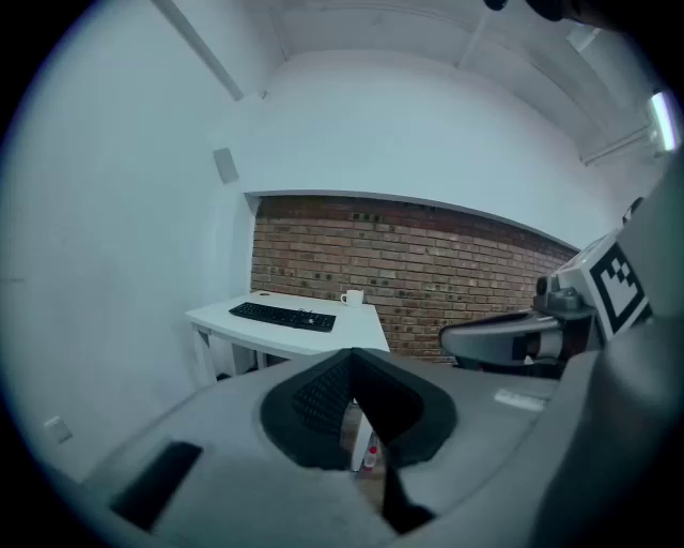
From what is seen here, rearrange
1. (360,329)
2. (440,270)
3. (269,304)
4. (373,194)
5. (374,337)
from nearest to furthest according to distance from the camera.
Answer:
(374,337) < (360,329) < (269,304) < (373,194) < (440,270)

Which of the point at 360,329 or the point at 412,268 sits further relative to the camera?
the point at 412,268

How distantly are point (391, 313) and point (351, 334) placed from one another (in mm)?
524

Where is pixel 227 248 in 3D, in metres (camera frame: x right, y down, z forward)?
(-0.733, -0.145, 0.869)

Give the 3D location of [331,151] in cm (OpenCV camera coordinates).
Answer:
(-8.1, -71.6, 82.7)

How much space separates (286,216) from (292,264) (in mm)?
333

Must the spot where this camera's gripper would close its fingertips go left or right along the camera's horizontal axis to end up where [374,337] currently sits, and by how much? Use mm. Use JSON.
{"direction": "right", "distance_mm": 96}

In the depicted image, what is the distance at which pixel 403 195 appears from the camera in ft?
2.703

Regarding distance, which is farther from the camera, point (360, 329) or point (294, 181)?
point (294, 181)

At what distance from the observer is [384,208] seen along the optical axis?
38.60 inches

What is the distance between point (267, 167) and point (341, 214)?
22.46 inches

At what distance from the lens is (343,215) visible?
1004 millimetres

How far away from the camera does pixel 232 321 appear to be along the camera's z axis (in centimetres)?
52.5

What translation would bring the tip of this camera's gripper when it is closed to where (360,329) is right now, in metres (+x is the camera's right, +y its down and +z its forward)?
(0.053, 0.173, 0.510)

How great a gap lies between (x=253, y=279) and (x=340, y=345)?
88.9cm

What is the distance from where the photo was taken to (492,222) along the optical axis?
0.917m

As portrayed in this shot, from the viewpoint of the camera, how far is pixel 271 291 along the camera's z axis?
1.064 meters

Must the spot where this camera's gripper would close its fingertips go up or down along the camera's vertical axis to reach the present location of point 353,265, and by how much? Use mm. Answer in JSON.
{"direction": "up", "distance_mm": 93}

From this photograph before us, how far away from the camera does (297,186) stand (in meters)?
0.867

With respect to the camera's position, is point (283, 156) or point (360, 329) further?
point (283, 156)

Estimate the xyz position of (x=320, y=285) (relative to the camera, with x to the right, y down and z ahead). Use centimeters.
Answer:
(-16.4, 8.4, 103.4)

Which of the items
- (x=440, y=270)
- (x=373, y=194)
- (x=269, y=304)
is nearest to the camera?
(x=269, y=304)

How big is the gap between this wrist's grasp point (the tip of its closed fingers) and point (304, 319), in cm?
53.1

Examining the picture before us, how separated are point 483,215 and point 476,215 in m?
0.083

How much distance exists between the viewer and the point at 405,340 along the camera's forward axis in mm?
1008

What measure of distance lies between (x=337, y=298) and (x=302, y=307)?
27.4cm

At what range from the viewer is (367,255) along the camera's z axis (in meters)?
1.003
